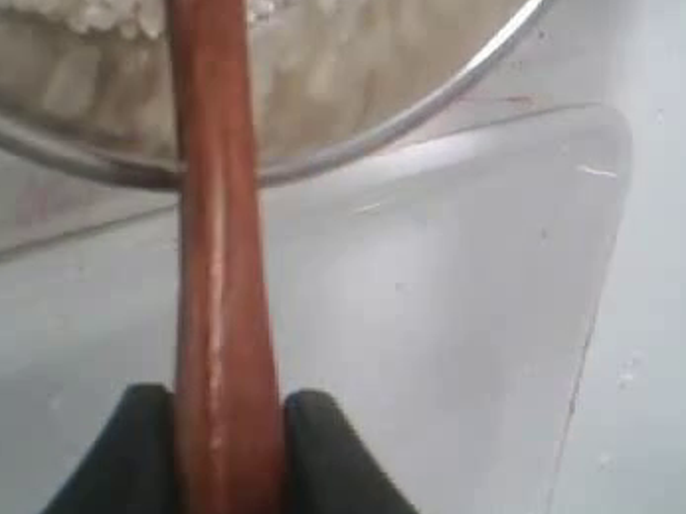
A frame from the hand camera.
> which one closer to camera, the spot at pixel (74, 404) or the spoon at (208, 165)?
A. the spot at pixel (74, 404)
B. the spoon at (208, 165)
B
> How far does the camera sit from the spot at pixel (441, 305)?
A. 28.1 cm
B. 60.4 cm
A
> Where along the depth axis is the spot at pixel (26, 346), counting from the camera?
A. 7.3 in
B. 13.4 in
A
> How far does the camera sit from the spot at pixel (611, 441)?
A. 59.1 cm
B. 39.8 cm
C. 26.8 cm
B
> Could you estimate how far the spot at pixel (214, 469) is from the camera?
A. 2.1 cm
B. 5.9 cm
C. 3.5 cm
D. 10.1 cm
D
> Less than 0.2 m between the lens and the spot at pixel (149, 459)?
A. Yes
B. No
A
